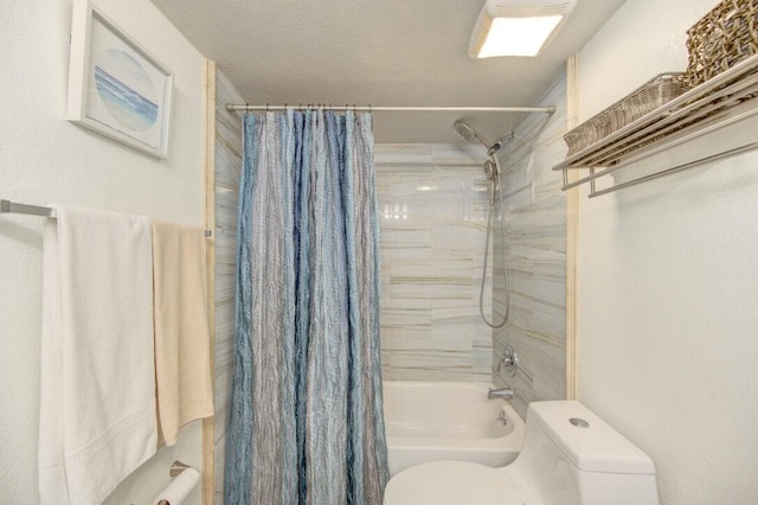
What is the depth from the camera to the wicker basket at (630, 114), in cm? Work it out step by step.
Edges: (566, 145), (684, 76)
True span across the line of sight ≈ 34.5 cm
Apparent span = √((684 − 566)² + (145 − 76)²) = 137 px
Focal length ≈ 310 px
Depth = focal length × true span / apparent span = 310 × 34.5 / 137 = 78.1 cm
